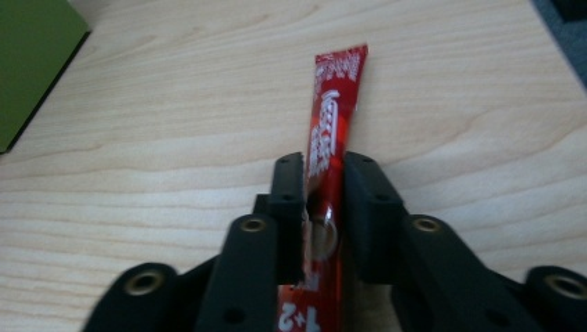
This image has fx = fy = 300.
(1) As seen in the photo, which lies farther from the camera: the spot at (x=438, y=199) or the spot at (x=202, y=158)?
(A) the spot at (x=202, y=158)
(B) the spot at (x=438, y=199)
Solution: (A)
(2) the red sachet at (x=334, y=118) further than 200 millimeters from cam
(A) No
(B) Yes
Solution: (A)
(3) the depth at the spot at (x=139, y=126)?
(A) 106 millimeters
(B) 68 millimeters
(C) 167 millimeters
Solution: (C)
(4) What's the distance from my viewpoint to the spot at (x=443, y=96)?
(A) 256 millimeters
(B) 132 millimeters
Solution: (B)
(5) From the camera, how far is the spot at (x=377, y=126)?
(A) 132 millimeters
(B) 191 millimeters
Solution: (A)
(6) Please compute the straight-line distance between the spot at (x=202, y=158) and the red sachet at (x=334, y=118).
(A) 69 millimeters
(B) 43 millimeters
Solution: (A)
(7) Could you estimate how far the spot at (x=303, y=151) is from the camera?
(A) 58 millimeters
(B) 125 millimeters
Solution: (B)
